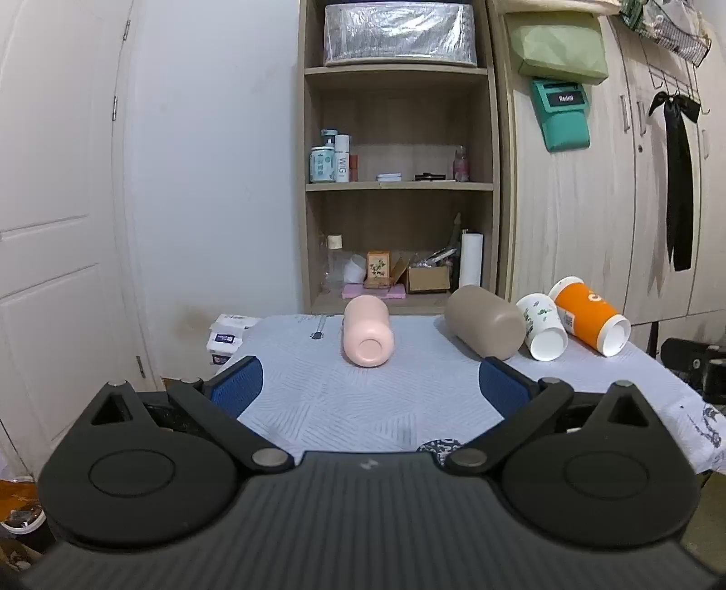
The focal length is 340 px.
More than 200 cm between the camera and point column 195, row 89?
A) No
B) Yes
A)
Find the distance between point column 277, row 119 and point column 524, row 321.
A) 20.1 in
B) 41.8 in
B)
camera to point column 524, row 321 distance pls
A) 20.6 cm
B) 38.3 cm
B)
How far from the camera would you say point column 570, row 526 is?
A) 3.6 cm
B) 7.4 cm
A)
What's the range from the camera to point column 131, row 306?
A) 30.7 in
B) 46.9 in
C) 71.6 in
B)
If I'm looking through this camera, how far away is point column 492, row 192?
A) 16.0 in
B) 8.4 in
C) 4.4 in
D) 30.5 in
D)
